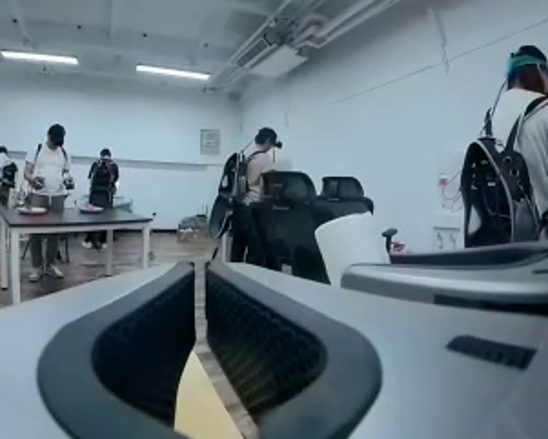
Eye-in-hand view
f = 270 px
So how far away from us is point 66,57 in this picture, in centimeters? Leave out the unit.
176.8
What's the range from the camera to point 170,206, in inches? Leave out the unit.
136.1
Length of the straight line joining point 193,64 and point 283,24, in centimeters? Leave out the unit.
117.2
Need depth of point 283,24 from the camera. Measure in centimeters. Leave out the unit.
200.6
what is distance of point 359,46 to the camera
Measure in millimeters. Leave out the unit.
1943
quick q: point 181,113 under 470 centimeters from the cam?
yes
